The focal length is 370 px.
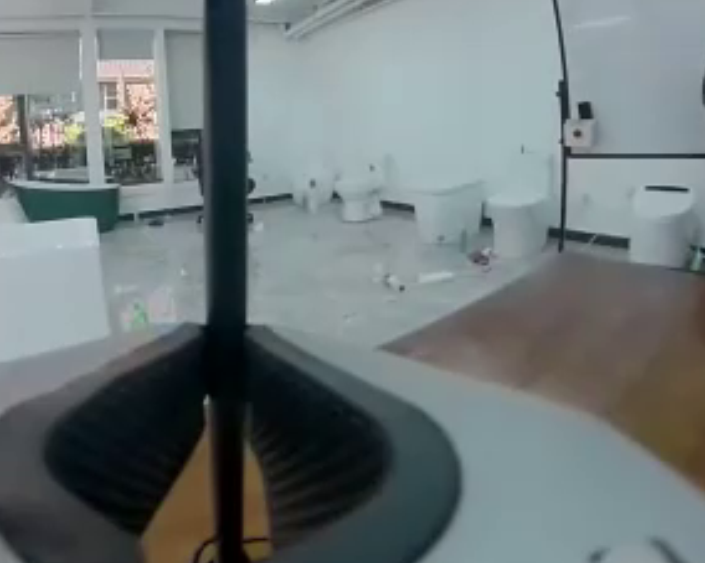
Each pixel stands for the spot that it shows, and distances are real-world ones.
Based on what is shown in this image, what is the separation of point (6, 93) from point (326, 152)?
4.32 metres

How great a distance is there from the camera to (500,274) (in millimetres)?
2697

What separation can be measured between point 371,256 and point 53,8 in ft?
14.21

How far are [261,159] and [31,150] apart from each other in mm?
2990

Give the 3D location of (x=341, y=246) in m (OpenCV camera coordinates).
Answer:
(-0.093, -0.299, 3.410)

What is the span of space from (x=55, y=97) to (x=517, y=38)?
4.88 meters

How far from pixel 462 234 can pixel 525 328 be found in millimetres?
2825

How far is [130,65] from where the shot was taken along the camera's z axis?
3.27 meters

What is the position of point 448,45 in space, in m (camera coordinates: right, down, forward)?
(1.085, -2.200, 3.311)

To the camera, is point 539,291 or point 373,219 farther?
point 373,219

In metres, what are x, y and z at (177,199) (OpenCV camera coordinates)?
(-2.116, -0.923, 4.196)

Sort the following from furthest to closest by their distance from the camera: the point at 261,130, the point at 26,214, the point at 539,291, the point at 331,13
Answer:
the point at 261,130 → the point at 331,13 → the point at 26,214 → the point at 539,291

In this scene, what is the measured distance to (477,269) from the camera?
2.80 m

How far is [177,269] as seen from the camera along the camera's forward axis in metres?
2.87

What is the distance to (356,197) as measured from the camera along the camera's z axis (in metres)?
4.18

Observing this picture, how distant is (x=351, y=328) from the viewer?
2.12 m

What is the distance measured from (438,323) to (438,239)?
2.87 meters

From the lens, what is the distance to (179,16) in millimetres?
3323

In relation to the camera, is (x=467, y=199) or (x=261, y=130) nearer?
(x=467, y=199)

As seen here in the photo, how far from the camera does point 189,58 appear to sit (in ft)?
11.80

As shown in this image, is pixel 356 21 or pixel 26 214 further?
pixel 356 21

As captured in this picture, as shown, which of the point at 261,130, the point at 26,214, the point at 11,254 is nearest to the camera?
the point at 11,254

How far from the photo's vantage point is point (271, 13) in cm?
395.5
